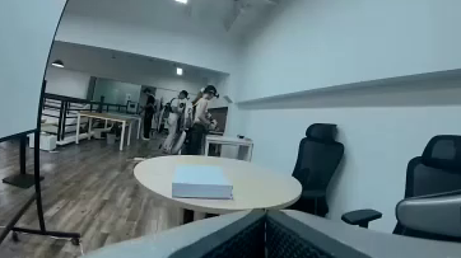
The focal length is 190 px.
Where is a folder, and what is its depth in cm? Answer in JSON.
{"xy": [203, 188], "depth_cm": 72.2}
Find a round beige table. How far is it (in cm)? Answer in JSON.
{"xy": [269, 191], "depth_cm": 94.8}
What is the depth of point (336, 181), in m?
1.525
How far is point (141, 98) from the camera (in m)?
5.151
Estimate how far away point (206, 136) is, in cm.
309.3
